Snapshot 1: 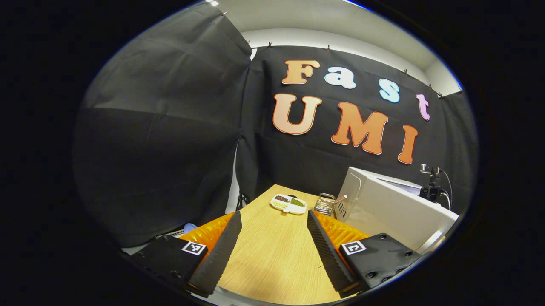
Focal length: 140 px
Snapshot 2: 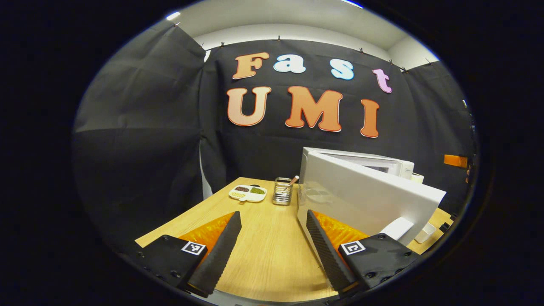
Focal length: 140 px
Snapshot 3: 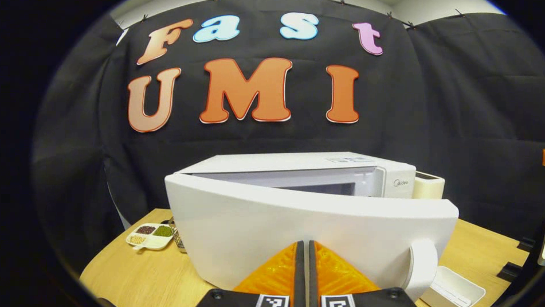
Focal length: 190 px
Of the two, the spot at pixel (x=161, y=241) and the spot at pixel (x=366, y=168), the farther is the spot at pixel (x=161, y=241).
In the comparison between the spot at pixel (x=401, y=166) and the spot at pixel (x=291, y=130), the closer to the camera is the spot at pixel (x=401, y=166).
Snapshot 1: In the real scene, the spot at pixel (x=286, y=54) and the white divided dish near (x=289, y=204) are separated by 132.2 centimetres, point to point.
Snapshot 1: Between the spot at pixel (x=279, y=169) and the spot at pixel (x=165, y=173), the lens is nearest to the spot at pixel (x=165, y=173).
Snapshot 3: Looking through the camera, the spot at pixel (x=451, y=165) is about 62.4 centimetres away.
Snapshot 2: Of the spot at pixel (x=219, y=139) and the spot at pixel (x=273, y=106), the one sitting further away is the spot at pixel (x=219, y=139).
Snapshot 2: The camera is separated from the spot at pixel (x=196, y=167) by 95.4 centimetres.
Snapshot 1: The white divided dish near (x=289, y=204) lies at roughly 57.4 centimetres from the camera.
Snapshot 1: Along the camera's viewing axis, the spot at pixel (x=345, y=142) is 76.8 centimetres out.
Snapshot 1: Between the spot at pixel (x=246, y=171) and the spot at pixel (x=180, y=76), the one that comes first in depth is the spot at pixel (x=180, y=76).
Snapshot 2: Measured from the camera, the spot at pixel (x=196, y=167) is 94.4 centimetres away.
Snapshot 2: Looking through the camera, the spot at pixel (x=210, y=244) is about 7.6 centimetres away.
